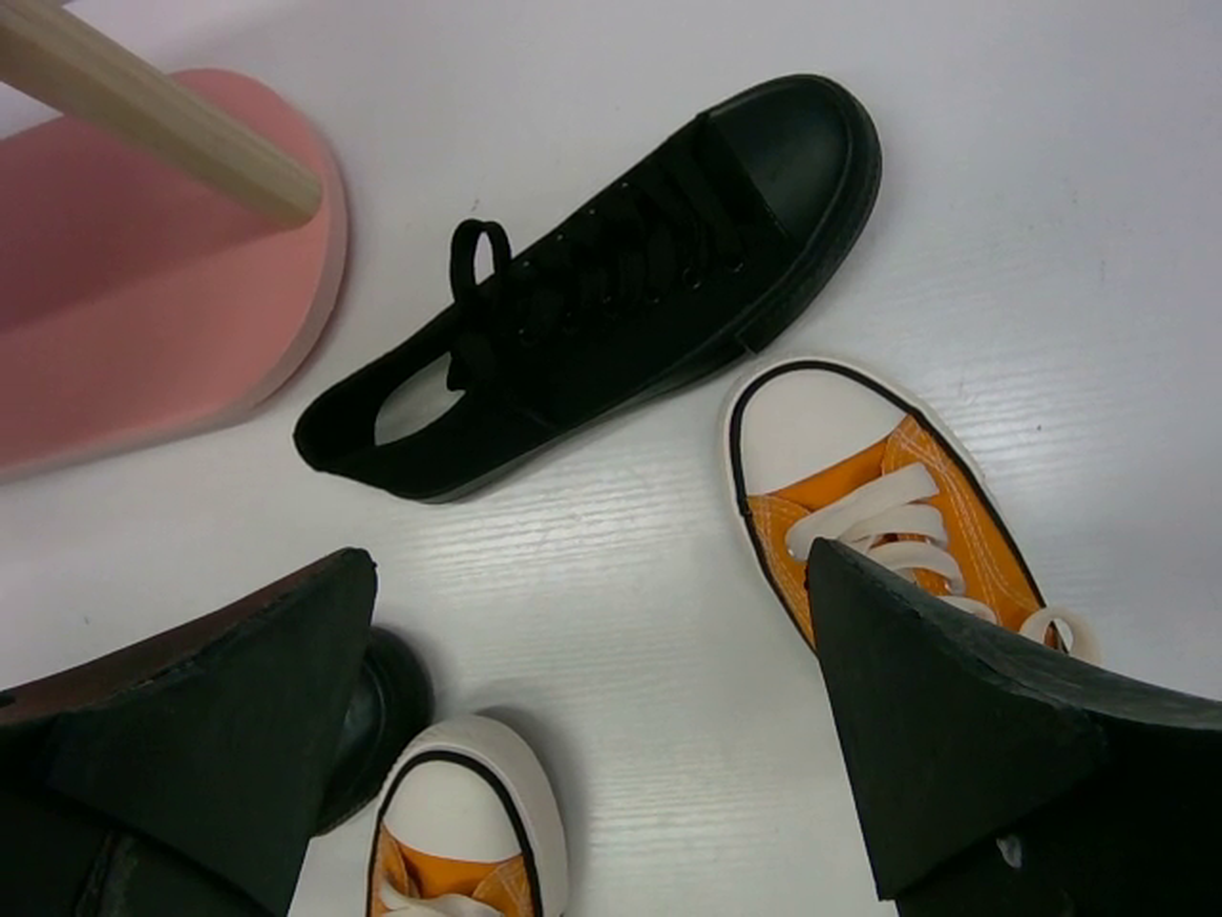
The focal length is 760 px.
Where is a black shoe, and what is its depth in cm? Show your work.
Location: (707, 249)
Endpoints: (296, 440), (879, 155)
Span in the image = sqrt((879 - 296)^2 + (440 - 155)^2) = 649 px
Actual span ≈ 24.5 cm
Depth = focal length * actual span / span in the image = 760 * 24.5 / 649 = 28.7 cm
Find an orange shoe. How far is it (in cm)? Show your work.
Location: (468, 841)
Endpoints: (379, 816), (558, 816)
Span in the image = 558 - 379 = 179 px
Actual span ≈ 7.3 cm
Depth = focal length * actual span / span in the image = 760 * 7.3 / 179 = 31.0 cm
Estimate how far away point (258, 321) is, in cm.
35.4
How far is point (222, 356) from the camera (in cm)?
35.9
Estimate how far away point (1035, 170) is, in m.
0.295
